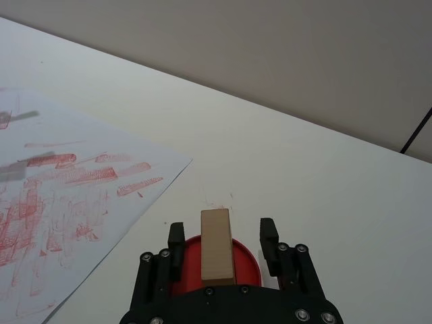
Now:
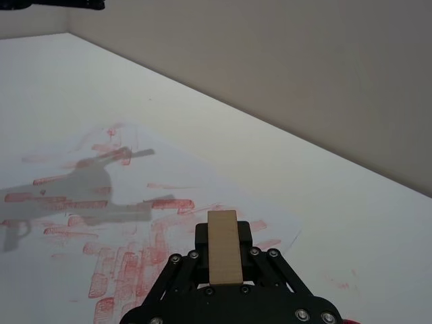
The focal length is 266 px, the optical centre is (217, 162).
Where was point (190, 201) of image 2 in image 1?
[72, 155]
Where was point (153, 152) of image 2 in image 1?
[37, 114]
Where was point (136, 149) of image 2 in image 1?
[16, 113]
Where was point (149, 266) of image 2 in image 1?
[16, 221]
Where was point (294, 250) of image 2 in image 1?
[176, 184]
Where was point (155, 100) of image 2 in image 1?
[47, 63]
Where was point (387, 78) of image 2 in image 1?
[266, 10]
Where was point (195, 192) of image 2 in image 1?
[79, 145]
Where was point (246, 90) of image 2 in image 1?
[145, 42]
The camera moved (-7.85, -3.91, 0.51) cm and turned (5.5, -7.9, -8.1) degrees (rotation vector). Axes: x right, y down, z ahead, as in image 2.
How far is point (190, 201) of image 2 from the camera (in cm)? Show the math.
Same point in image 1: (72, 155)
Lens distortion: small
Without the rotation = (72, 155) rotated by (-5.5, 7.9, 8.1) degrees = (117, 164)
Shift in x = 117 - 190 = -73 px
Pixels from centre = 117 - 217 = -100 px
Depth = (focal length * move right - pixels from centre * move ahead) / shift = (266 * (-7.85) - (-100) * 0.51) / (-73) = (-2088.1 - (-51)) / (-73) = -2037.1 / (-73) = 27.9 cm
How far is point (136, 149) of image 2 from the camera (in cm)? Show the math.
Same point in image 1: (16, 113)
Lens distortion: small
Without the rotation = (16, 113) rotated by (-5.5, 7.9, 8.1) degrees = (77, 119)
Shift in x = 77 - 136 = -59 px
Pixels from centre = 77 - 217 = -140 px
Depth = (focal length * move right - pixels from centre * move ahead) / shift = (266 * (-7.85) - (-140) * 0.51) / (-59) = (-2088.1 - (-71.4)) / (-59) = -2016.7 / (-59) = 34.2 cm
